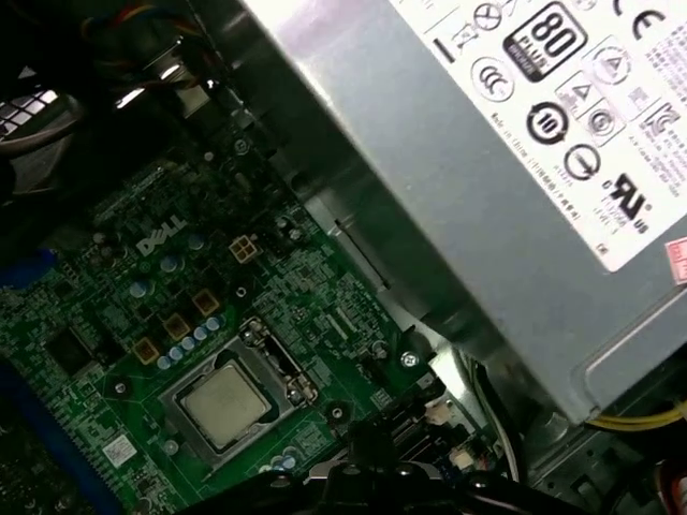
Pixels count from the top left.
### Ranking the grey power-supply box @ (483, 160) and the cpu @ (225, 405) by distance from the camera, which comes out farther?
the cpu

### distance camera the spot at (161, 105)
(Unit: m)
about 0.173 meters

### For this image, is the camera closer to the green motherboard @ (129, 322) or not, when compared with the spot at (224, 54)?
no

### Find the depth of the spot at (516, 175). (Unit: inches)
about 2.6 inches

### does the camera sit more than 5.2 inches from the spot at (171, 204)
yes

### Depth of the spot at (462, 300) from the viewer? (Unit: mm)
about 76 millimeters

